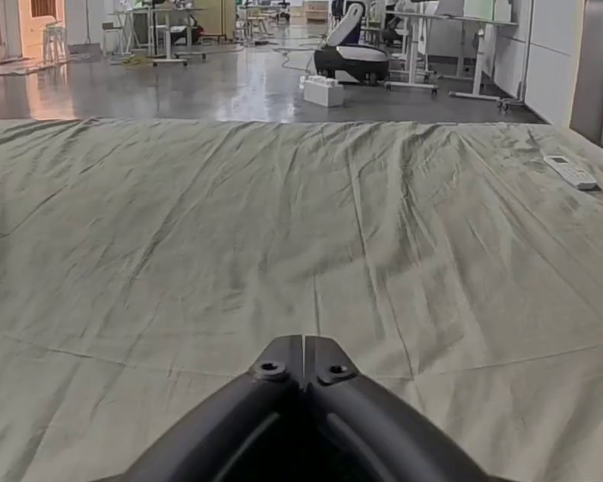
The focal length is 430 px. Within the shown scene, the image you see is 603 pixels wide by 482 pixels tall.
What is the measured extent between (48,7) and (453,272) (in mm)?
8170

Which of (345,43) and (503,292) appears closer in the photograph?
(503,292)

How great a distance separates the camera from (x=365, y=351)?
1.233ft

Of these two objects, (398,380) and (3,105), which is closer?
(398,380)

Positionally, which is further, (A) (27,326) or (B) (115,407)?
(A) (27,326)

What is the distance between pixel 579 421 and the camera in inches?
11.21

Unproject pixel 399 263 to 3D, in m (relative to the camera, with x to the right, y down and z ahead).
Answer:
(0.112, 0.028, 0.490)

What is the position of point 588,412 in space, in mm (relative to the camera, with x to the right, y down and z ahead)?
(230, 152, 290)

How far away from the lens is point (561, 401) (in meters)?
0.30

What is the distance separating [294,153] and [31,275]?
518 millimetres

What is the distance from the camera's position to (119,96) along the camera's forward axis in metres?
3.75

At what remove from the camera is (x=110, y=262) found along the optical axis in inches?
18.83

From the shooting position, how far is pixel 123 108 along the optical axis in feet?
11.03

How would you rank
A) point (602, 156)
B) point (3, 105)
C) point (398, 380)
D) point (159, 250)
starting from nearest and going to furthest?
point (398, 380) < point (159, 250) < point (602, 156) < point (3, 105)

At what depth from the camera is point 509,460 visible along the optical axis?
26.9cm

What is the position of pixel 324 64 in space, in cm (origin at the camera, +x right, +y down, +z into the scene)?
(21.9, -164.7, 380.8)

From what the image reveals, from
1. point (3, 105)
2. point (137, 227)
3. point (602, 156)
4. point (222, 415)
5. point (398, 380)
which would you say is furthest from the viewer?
point (3, 105)

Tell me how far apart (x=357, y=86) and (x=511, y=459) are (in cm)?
397.8

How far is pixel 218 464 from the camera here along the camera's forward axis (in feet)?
0.23

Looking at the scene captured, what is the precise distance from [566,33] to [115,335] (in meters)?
2.95

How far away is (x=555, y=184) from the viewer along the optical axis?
26.47 inches

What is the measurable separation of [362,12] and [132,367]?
13.114 ft

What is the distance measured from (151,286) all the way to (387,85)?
3.84 m
